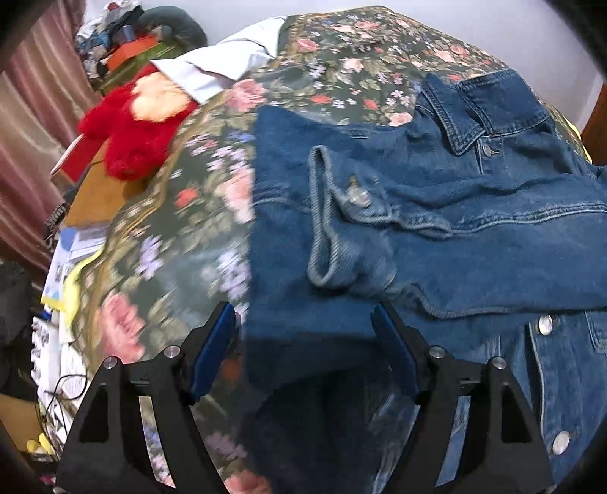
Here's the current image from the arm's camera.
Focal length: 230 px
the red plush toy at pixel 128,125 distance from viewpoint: 23.6 cm
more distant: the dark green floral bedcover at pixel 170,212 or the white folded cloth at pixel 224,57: the white folded cloth
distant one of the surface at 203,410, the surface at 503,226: the surface at 503,226
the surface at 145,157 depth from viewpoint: 25.1 cm
